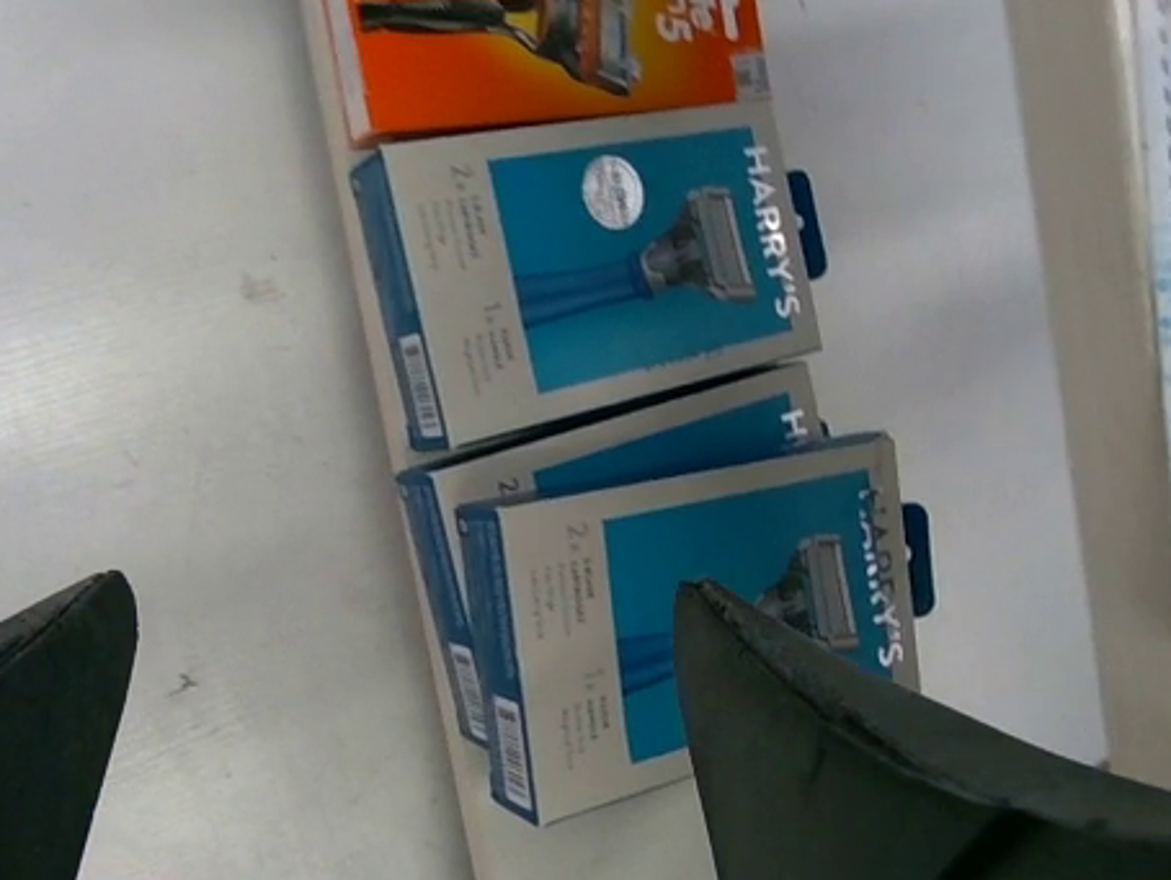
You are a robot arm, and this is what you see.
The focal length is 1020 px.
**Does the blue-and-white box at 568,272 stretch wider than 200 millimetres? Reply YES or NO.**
NO

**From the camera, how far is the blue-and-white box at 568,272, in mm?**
roughly 393 millimetres

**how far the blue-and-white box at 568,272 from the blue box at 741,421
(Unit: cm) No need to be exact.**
roughly 10 centimetres

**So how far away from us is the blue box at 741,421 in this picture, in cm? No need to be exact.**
roughly 43 centimetres

